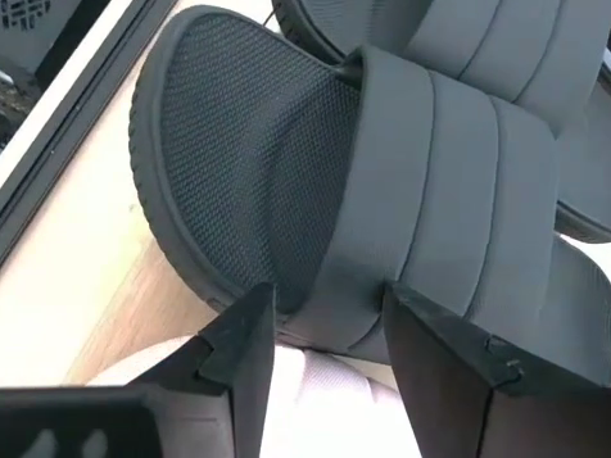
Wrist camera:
(1) Quick one: depth of pixel 19,258?
1) 236 mm
2) 465 mm
Solution: 1) 236 mm
(2) Quick one: depth of pixel 121,109?
1) 414 mm
2) 268 mm
3) 173 mm
Solution: 2) 268 mm
(3) Quick one: depth of pixel 81,344?
1) 147 mm
2) 250 mm
Solution: 2) 250 mm
